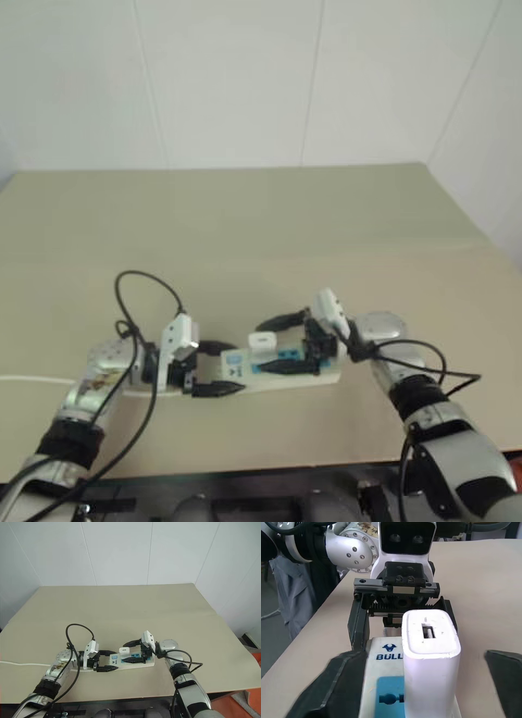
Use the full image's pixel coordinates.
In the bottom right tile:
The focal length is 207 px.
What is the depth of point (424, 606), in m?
0.193
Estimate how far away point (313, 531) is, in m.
0.251
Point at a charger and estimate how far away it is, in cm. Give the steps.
Pixel: (430, 666)
Endpoints: (403, 670), (458, 668)
Apparent size = √((458 − 403)² + (670 − 668)²) = 55 px
True size ≈ 2.5 cm
Depth = focal length × true size / apparent size = 207 × 2.5 / 55 = 9.4 cm
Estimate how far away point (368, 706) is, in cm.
11.8
